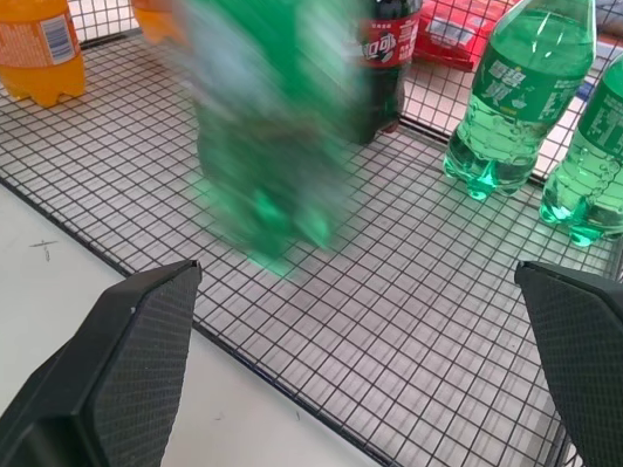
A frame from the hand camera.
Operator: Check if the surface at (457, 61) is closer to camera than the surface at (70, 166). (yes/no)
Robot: no
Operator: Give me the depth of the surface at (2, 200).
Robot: 29.2 cm
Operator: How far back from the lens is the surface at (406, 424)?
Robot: 21.1 cm
